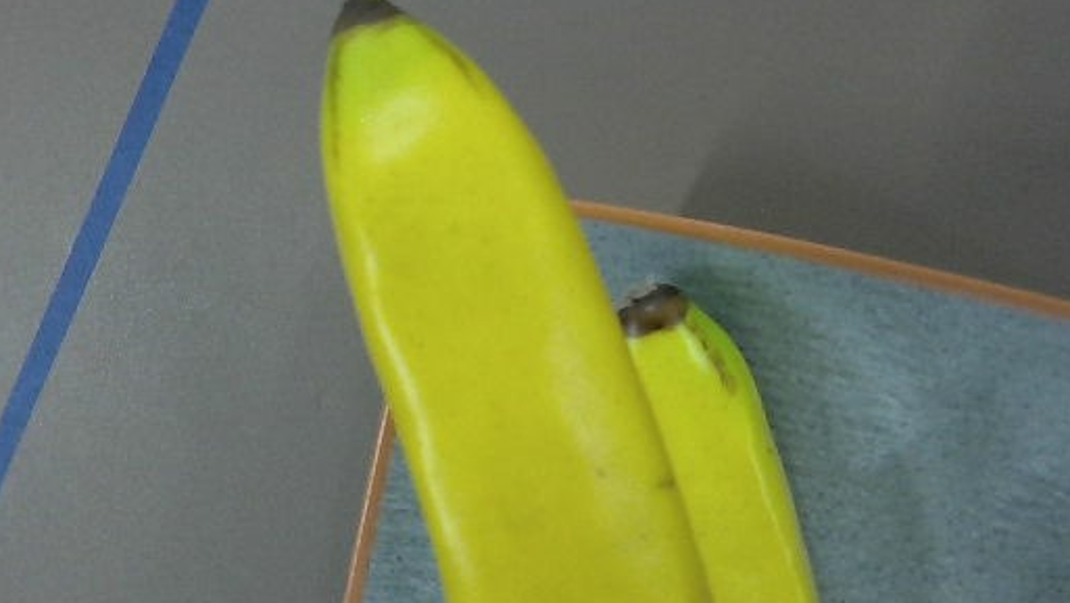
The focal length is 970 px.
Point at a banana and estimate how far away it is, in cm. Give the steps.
Pixel: (566, 556)
Edges: (390, 410), (624, 347)
Apparent span = sqrt((624 - 390)**2 + (410 - 347)**2) = 242 px
Actual span ~ 3.3 cm
Depth = focal length * actual span / apparent span = 970 * 3.3 / 242 = 13.2 cm
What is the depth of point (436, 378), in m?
0.13
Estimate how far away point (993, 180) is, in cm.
24.5
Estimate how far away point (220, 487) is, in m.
0.31
